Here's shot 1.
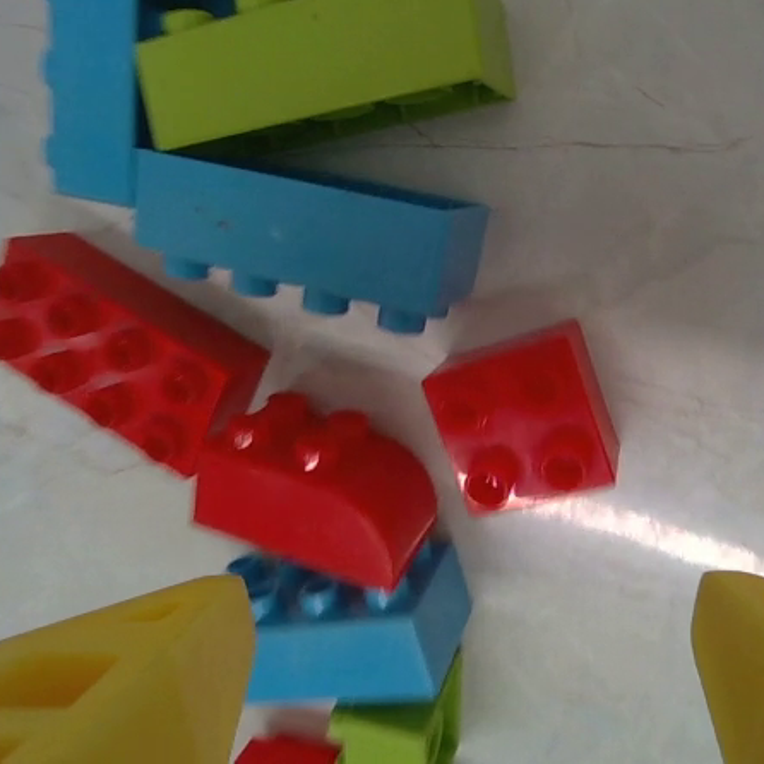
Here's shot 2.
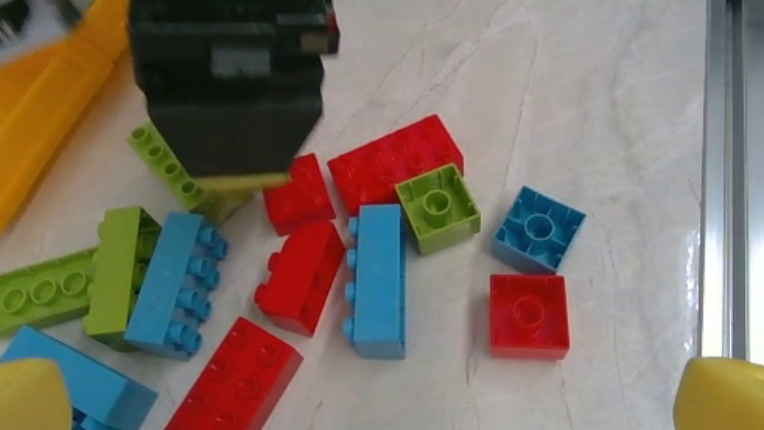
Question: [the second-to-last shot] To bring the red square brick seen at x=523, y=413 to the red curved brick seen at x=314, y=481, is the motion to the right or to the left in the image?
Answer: left

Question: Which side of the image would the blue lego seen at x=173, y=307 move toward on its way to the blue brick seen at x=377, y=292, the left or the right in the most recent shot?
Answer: right

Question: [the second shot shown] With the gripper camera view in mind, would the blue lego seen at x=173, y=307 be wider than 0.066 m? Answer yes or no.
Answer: no

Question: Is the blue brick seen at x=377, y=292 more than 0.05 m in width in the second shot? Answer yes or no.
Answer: no

